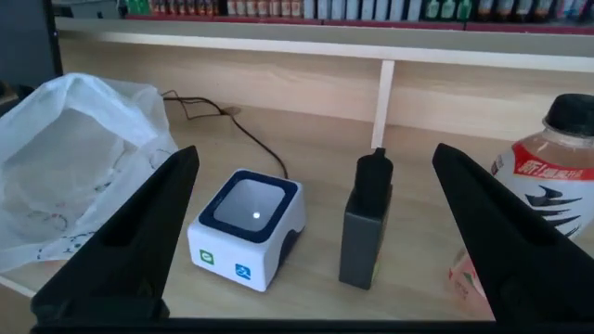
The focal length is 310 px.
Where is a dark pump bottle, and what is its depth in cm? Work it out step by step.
Location: (366, 231)
Edge pixels: (344, 213), (386, 221)
Span in pixels = √((386 - 344)² + (221 - 213)²) = 43 px
Physical span ≈ 3.6 cm
Distance = focal length × physical span / span in pixels = 310 × 3.6 / 43 = 26.0 cm
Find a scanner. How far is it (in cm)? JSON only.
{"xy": [247, 227], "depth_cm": 31.8}
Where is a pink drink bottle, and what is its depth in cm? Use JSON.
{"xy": [548, 186], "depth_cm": 19.6}
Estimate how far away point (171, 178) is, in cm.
9.9
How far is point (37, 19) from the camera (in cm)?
51.2
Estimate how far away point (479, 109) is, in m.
0.543
